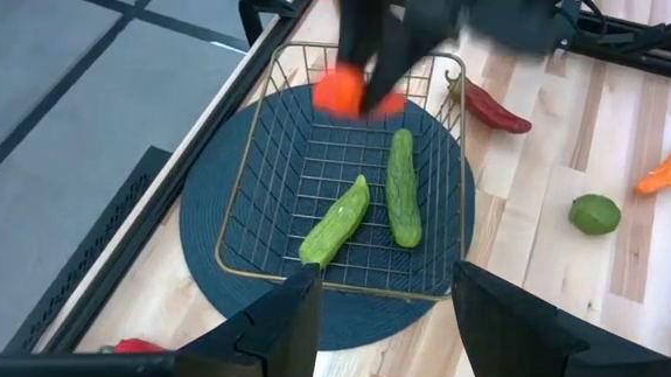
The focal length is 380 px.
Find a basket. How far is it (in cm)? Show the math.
Location: (309, 151)
Edges: (245, 153), (463, 181)
Size in pixels = sqrt((463 - 245)**2 + (181 - 153)**2) = 220 px
Physical size ~ 30.1 cm
Depth = focal length * physical size / size in pixels = 380 * 30.1 / 220 = 52.0 cm
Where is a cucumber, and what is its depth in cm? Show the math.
Location: (339, 223)
Edges: (326, 214), (350, 233)
Size in pixels = sqrt((350 - 326)**2 + (233 - 214)**2) = 31 px
Physical size ~ 3.7 cm
Depth = focal length * physical size / size in pixels = 380 * 3.7 / 31 = 45.4 cm
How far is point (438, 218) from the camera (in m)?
0.48
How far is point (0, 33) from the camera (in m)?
1.85
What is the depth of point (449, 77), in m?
0.58
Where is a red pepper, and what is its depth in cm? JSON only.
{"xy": [500, 118], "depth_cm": 51.0}
